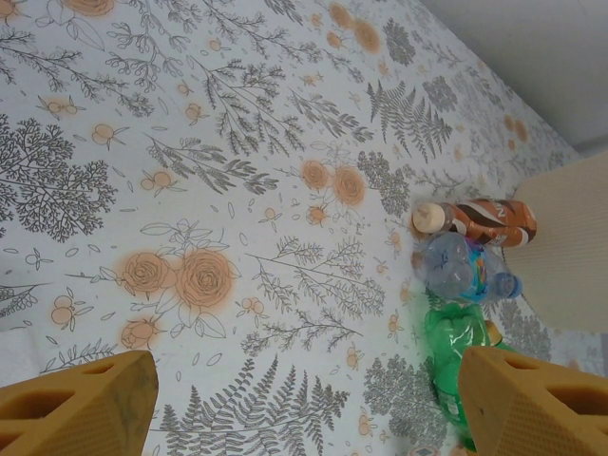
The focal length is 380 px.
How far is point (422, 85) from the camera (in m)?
0.480
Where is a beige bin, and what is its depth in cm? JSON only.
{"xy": [562, 266], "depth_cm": 46.1}
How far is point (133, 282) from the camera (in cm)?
24.4
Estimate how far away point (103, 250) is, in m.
0.238
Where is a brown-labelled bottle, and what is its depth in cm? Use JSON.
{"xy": [495, 222], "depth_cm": 41.6}
